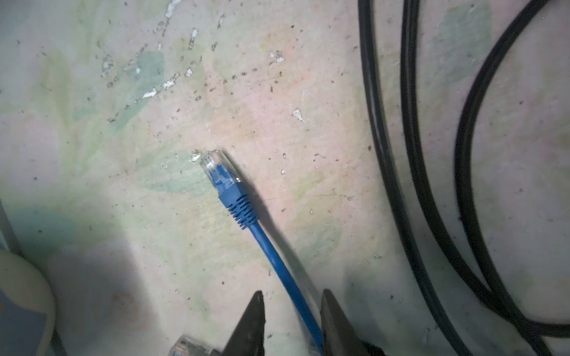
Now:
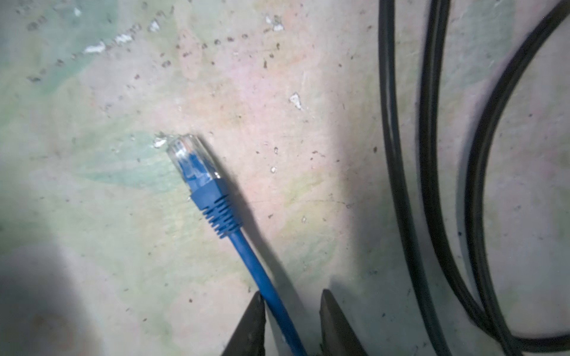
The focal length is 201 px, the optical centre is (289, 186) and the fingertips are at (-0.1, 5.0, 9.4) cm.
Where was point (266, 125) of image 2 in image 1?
[275, 136]
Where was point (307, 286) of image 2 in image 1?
[318, 271]
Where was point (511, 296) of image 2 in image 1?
[524, 279]
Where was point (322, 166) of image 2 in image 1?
[323, 166]
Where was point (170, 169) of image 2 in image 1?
[203, 177]
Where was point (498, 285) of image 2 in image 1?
[508, 269]
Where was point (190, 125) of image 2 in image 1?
[217, 142]
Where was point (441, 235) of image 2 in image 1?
[436, 219]
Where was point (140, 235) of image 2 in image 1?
[183, 229]
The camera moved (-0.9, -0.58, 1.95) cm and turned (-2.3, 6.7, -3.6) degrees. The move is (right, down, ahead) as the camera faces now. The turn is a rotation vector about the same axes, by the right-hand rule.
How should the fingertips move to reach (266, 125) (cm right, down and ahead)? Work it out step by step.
In image 1: (275, 136)
Lens distortion: small
Corrected for the turn = (275, 136) rotated by (2.3, -6.7, 3.6) degrees = (254, 125)
Parallax in x = 254 - 266 = -12 px
Pixels from centre = 254 - 289 = -35 px
Depth = (focal length * move right - pixels from centre * move ahead) / parallax = (201 * (-0.9) - (-35) * 1.95) / (-12) = (-180.9 - (-68.25)) / (-12) = -112.65 / (-12) = 9.4 cm
Right of the camera ≈ -1.1 cm
Down from the camera ≈ -2.7 cm
From the fingertips = (right, down, depth) - fingertips = (-1.1, -2.7, 9.4) - (-0.1, 5.0, 9.4) = (-1.0, -7.7, 0.0) cm
Is that point where the fingertips would close? no
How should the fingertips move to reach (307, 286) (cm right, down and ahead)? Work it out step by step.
In image 1: (318, 271)
Lens distortion: small
Corrected for the turn = (318, 271) rotated by (2.3, -6.7, 3.6) degrees = (289, 262)
Parallax in y = 262 - 286 = -24 px
Pixels from centre = 262 - 186 = 76 px
Depth = (focal length * move down - pixels from centre * move ahead) / parallax = (201 * (-0.58) - 76 * 1.95) / (-24) = (-116.58 - 148.2) / (-24) = -264.78 / (-24) = 11.0 cm
Right of the camera ≈ 0.9 cm
Down from the camera ≈ 5.1 cm
From the fingertips = (right, down, depth) - fingertips = (0.9, 5.1, 11.0) - (-0.1, 5.0, 9.4) = (1.0, 0.1, 1.6) cm
Is that point where the fingertips would close? maybe
